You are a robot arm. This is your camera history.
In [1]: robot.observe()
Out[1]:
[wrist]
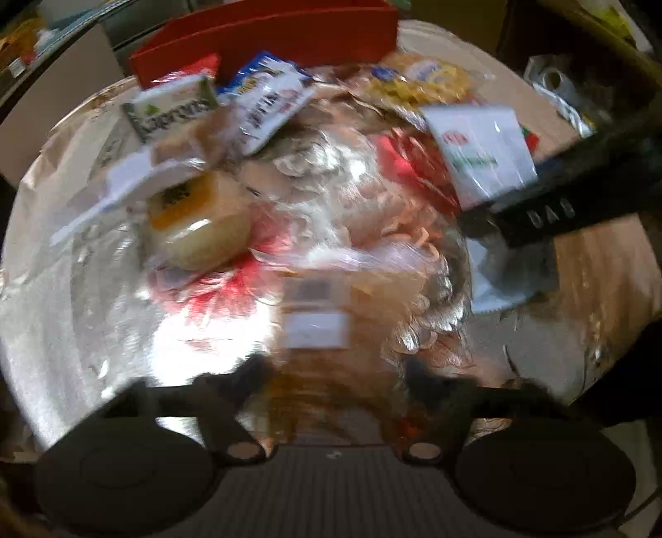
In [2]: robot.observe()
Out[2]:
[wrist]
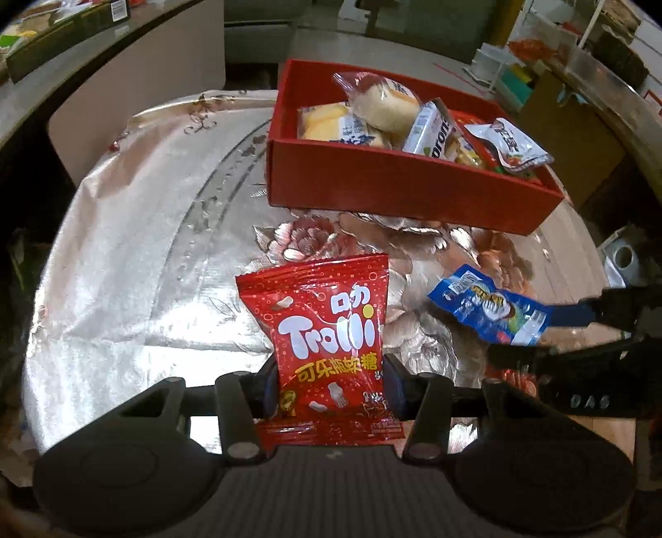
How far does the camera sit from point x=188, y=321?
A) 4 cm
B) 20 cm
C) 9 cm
B
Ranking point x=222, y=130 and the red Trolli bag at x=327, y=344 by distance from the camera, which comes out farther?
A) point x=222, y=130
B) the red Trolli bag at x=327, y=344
A
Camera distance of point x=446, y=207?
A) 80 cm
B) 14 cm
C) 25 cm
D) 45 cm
C
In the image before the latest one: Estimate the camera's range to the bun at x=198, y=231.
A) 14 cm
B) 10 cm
A
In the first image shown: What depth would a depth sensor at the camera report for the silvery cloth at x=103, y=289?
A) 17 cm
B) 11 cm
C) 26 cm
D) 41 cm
A
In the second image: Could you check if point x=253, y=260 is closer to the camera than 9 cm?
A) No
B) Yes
A
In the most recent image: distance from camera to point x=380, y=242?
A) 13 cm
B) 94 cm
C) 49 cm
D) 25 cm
D
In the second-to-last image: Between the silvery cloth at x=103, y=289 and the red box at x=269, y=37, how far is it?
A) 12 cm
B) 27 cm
B
